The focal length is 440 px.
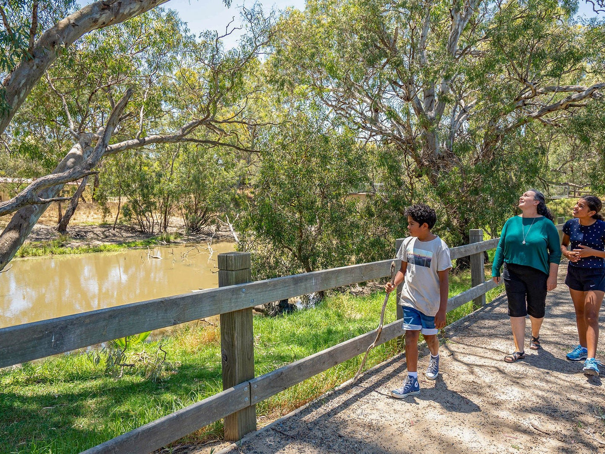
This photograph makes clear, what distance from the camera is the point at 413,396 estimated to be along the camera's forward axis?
13.8 ft

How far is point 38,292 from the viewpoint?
18391mm

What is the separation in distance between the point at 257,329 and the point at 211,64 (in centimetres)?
796

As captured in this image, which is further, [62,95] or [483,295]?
[62,95]

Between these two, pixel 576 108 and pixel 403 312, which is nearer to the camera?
pixel 403 312

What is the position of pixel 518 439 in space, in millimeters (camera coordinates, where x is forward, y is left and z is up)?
(3380, -1678, -1651)

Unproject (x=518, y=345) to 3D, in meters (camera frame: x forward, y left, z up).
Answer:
(5.12, -2.53, -1.39)

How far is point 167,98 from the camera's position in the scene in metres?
14.0

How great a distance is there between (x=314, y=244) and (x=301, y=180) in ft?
6.48

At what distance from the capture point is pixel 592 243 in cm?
485

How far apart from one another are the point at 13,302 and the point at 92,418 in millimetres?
14352

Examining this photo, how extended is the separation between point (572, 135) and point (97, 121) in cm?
1641

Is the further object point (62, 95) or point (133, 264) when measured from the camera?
point (133, 264)

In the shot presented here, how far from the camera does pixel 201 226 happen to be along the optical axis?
36540 millimetres

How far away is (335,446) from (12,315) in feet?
50.1

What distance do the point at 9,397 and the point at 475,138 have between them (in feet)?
44.8

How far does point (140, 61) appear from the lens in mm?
12918

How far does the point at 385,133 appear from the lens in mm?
15002

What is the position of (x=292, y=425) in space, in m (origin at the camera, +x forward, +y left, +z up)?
(3.62, 0.08, -1.62)

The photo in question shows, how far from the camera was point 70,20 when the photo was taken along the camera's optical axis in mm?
7104

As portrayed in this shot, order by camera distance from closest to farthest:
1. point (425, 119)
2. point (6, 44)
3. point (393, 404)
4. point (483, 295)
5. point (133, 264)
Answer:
point (393, 404)
point (6, 44)
point (483, 295)
point (425, 119)
point (133, 264)

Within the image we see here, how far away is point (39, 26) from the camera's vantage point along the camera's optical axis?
9124mm

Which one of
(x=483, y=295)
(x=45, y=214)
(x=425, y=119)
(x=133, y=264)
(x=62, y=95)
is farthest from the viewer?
(x=45, y=214)
